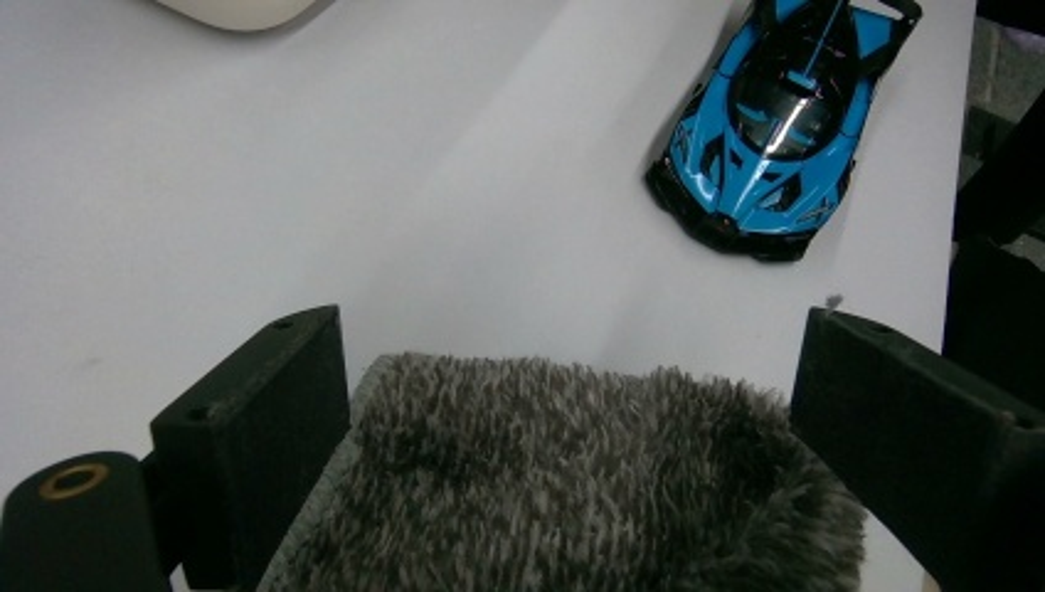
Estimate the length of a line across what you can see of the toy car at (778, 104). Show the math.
Actual span ≈ 6.2 cm
Edge pixels: (716, 68), (854, 149)
Span in the image = √((854 − 716)² + (149 − 68)²) = 160 px
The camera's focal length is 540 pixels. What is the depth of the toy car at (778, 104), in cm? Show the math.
Depth = focal length × actual span ÷ span in the image = 540 × 6.2 ÷ 160 = 20.9 cm
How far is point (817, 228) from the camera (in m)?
0.195
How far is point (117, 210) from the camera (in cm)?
18.7
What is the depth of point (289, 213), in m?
0.194
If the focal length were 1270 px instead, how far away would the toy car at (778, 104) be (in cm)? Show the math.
Depth = focal length × actual span ÷ span in the image = 1270 × 6.2 ÷ 160 = 49.2 cm
